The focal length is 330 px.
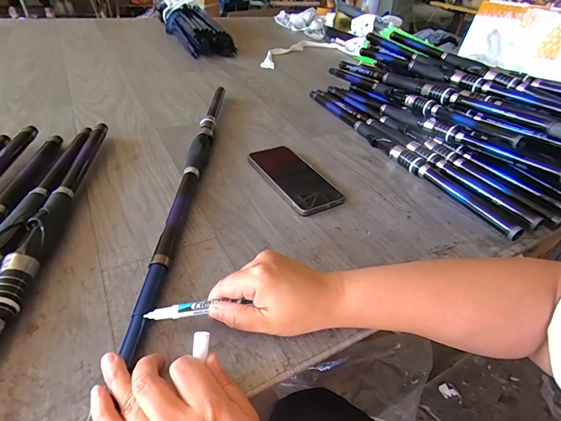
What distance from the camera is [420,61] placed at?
70.6cm

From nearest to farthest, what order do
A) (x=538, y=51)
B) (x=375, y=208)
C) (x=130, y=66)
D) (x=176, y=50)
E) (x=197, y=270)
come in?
(x=197, y=270)
(x=375, y=208)
(x=538, y=51)
(x=130, y=66)
(x=176, y=50)

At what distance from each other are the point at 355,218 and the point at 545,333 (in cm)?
22.3

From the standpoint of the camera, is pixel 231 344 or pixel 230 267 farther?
pixel 230 267

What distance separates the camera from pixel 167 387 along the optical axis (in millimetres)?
231

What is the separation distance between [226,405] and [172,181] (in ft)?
1.069

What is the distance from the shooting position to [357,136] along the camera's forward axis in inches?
24.93

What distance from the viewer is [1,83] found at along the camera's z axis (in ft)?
2.293

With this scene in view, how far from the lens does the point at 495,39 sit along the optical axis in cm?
77.2

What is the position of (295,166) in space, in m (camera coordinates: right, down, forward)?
(0.024, -0.068, 0.512)

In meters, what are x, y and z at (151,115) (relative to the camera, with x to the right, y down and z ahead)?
(-0.247, -0.182, 0.640)

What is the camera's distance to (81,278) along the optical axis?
336 mm

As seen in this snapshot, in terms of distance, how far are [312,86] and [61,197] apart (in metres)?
0.637

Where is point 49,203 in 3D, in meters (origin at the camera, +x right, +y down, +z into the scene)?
(-0.261, -0.008, 0.377)

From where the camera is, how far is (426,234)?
427mm

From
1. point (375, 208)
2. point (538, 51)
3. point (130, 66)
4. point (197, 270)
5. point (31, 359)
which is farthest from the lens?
point (130, 66)

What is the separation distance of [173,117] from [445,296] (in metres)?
0.557

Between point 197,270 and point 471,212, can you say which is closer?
point 197,270

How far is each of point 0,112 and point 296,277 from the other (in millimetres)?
644

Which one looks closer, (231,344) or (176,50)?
(231,344)

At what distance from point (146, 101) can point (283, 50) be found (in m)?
0.554

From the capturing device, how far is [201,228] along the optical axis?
404 millimetres

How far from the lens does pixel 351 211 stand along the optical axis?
0.455m
